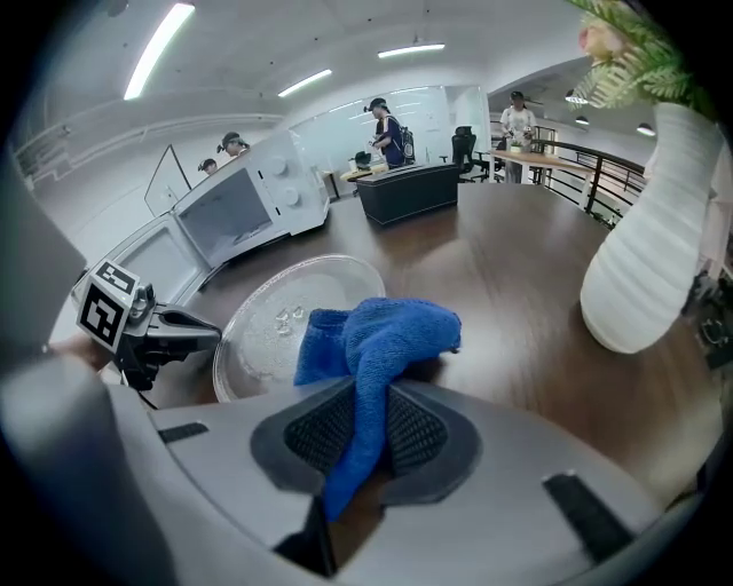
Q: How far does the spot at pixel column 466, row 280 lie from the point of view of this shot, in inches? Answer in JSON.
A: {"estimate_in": 7}
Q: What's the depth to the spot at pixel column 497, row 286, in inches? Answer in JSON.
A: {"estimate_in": 7}
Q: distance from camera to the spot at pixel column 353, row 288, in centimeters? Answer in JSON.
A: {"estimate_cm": 21}
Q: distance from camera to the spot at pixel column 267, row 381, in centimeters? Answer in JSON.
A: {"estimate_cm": 15}
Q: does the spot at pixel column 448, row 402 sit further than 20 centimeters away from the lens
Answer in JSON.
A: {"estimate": false}
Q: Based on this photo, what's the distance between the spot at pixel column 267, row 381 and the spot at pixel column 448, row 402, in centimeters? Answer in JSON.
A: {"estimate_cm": 17}
